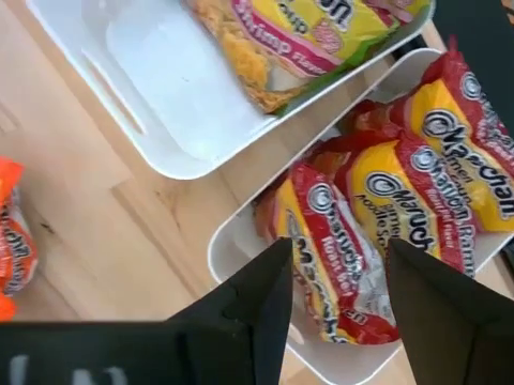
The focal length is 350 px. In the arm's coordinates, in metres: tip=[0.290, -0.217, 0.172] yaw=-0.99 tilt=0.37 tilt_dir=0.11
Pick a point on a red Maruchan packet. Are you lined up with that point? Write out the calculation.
Red Maruchan packet: at (302, 209)
Spot straight below the gripper: (303, 226)
Gap right in the image ≈ -0.001 m
Gap up in the image ≈ 0.009 m
Image right, in the arm's axes = (cos(yaw), sin(yaw)) = (cos(-0.99), sin(-0.99)) = (0.549, -0.836)
Image up, in the arm's axes = (-sin(yaw), cos(yaw)) = (0.836, 0.549)
Move = gap right · image right + gap up · image up = -0.001 · (0.549, -0.836) + 0.009 · (0.836, 0.549) = (0.007, 0.006) m
New position = tip + move = (0.290, -0.217) + (0.007, 0.006) = (0.297, -0.211) m
Distance to move = √(0.007² + 0.006²) = 0.009 m
Lined up (within 0.02 m)? 0.009 < 0.02, so yes
